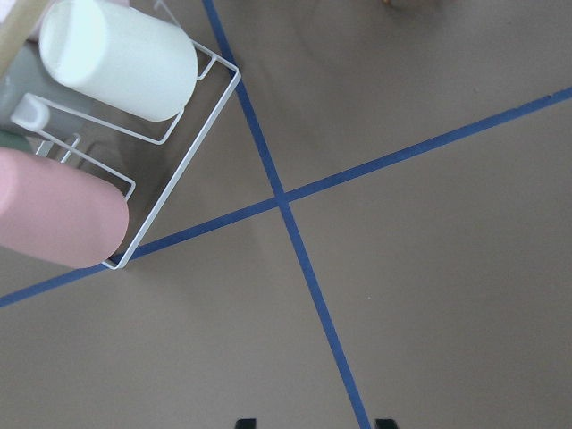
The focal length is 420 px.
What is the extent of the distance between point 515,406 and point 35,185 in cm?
40.9

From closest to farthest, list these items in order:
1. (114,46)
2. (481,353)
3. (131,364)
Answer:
(114,46) < (481,353) < (131,364)

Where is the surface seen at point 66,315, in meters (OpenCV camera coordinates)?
(-0.206, 0.092, 0.389)

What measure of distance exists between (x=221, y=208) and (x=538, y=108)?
300 millimetres

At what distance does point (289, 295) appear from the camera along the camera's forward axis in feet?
1.227

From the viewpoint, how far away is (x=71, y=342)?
386mm

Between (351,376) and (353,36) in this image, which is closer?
(351,376)

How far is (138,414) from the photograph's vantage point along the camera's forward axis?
376 millimetres

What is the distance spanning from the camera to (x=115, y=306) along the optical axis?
0.386m

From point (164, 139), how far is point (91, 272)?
0.141 m

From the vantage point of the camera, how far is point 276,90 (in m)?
0.392

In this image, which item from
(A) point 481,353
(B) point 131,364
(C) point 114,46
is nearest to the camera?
(C) point 114,46

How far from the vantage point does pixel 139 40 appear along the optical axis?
0.265 meters

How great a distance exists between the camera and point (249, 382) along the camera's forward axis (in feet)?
1.215

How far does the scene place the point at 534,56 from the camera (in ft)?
1.231

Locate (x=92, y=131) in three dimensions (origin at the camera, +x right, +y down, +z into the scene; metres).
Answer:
(-0.187, -0.082, 0.402)

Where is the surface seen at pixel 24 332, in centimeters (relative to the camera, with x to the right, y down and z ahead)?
(-24.7, 10.9, 39.1)

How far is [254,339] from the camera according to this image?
373 millimetres

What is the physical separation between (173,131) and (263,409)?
26.8 centimetres

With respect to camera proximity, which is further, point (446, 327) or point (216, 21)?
point (216, 21)

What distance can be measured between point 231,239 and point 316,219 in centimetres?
8.1

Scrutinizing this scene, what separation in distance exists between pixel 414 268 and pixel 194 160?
0.224 m
